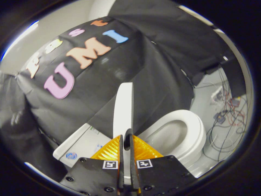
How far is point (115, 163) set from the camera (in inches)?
2.36

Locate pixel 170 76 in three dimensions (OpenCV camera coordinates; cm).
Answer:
(41.7, -25.9, 83.4)

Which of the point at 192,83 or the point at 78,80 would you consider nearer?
the point at 78,80

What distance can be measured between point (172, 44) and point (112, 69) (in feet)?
2.517

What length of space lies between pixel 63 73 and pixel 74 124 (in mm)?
528

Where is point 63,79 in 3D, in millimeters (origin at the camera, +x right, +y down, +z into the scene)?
(-578, -196, 603)

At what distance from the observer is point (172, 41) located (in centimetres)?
72.7

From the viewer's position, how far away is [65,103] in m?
0.606

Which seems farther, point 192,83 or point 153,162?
point 192,83

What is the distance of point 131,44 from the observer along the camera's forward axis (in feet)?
2.601

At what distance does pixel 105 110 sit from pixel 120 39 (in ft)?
2.770

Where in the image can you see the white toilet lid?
(123, 109)

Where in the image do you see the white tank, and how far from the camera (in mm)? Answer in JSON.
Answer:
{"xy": [80, 145], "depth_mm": 310}

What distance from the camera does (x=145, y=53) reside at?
2.773ft

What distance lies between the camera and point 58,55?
558 mm

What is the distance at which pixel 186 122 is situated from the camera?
274 millimetres

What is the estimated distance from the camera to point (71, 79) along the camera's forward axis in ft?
2.046

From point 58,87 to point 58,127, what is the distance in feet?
1.324

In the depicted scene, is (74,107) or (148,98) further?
(148,98)
